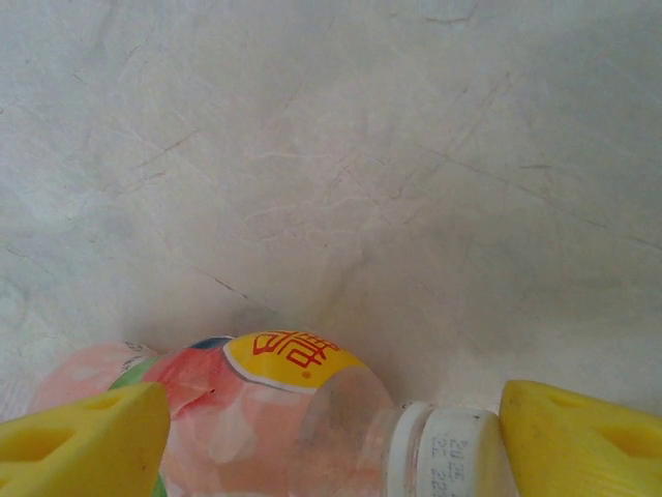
Q: Which sits in front relative to the camera, the point at column 311, row 217 or the white cap at column 444, row 445?
A: the white cap at column 444, row 445
Q: In terms of distance from the camera, by what margin does the point at column 57, row 61 exceed the point at column 512, row 330?
A: 6.1 cm
Q: From the viewpoint of this shot, is the point at column 333, row 475 under 7 cm away? (yes/no)
A: no
Q: Give the depth of the point at column 114, row 174 relative to the camera.
A: 18.0 cm
Q: Distance of the point at column 530, row 66 from the lens?
A: 9.0 cm
